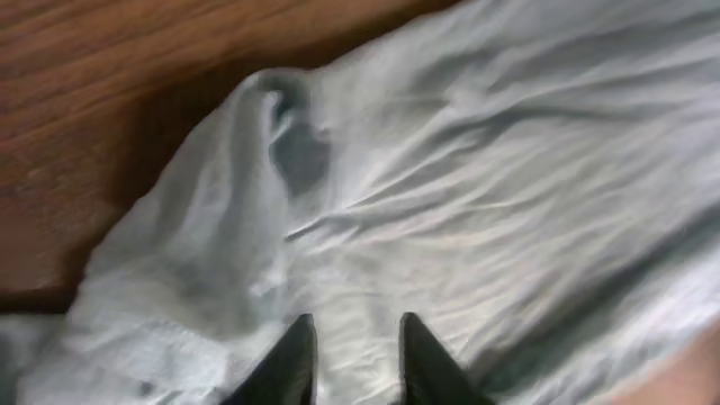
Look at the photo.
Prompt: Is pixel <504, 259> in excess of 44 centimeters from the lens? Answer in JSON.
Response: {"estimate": false}

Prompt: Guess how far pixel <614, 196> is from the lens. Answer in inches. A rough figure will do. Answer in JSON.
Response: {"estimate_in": 8}

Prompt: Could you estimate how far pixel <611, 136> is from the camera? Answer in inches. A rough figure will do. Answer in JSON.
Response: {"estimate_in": 7}

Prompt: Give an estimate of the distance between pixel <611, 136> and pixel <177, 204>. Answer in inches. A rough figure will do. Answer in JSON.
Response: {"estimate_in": 8}

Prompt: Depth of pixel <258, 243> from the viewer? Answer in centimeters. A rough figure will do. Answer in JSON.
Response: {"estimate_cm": 10}

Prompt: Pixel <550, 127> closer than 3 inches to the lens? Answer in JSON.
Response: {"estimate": false}

